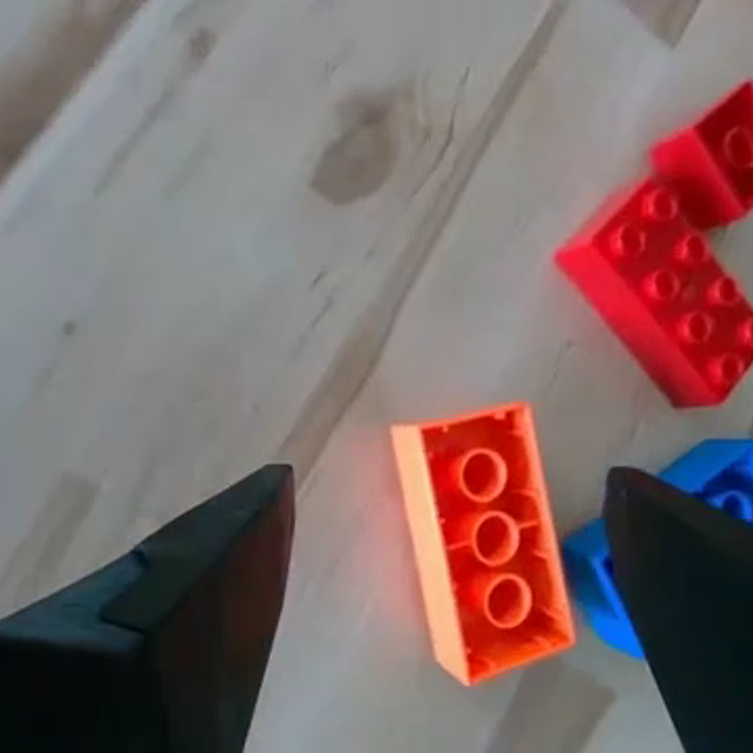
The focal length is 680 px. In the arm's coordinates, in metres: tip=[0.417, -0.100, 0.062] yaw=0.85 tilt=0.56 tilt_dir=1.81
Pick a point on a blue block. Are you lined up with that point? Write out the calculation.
Blue block: at (741, 488)
Where the gripper would land: (346, 483)
Gap right in the image ≈ 0.113 m
Gap up in the image ≈ -0.003 m
Image right, in the arm's axes = (cos(yaw), sin(yaw)) = (cos(0.85), sin(0.85)) = (0.660, 0.751)
Image up, in the arm's axes = (-sin(yaw), cos(yaw)) = (-0.751, 0.660)
Move = gap right * image right + gap up * image up = 0.113 * (0.660, 0.751) + (-0.003) * (-0.751, 0.660) = (0.077, 0.083) m
Target = tip + move = (0.417, -0.100) + (0.077, 0.083) = (0.494, -0.017) m
Length of the move = sqrt(0.077^2 + 0.083^2) = 0.113 m
Lined up (within 0.02 m)? 0.113 >= 0.02, so no
